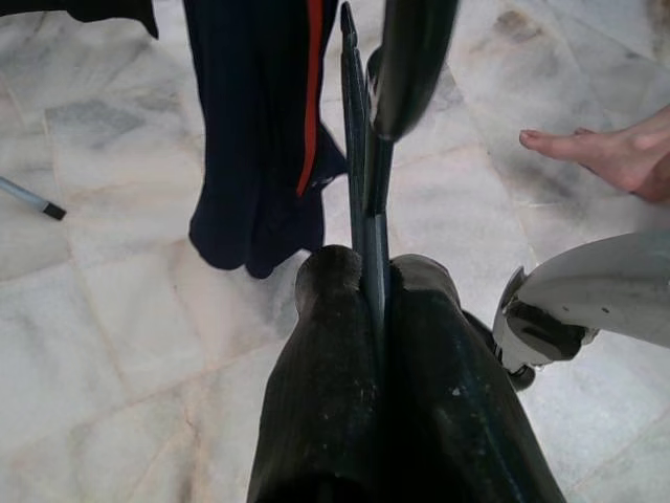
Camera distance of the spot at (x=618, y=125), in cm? 97 cm.
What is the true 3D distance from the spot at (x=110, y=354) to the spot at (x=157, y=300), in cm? Roughly 12 cm.
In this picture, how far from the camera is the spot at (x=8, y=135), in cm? Looks like 83 cm.
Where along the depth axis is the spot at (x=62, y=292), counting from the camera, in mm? 749 mm from the camera.
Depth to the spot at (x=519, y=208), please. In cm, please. Depth: 89 cm.
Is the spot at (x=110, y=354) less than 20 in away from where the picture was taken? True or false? false
